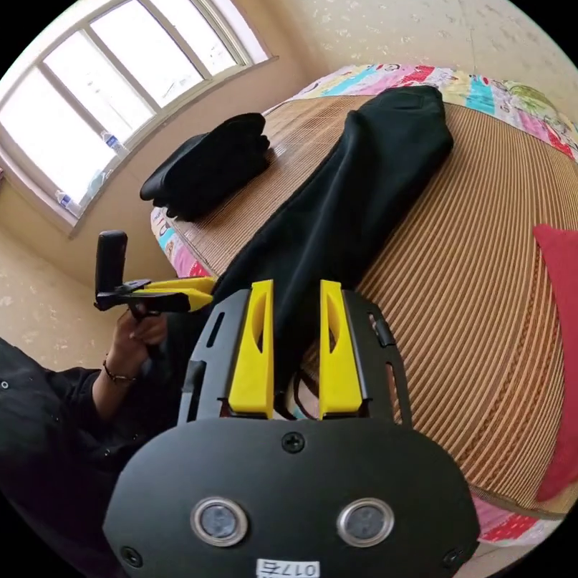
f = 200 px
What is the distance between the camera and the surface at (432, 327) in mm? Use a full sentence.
From the viewpoint of this photo, the surface at (432, 327) is 157 mm away.
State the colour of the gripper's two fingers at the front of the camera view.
The gripper's fingers are yellow.
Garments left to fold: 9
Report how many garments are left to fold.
9 garments
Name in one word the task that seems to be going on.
Folding
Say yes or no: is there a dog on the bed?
No, there isn't.
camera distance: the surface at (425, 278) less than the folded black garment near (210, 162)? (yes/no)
yes
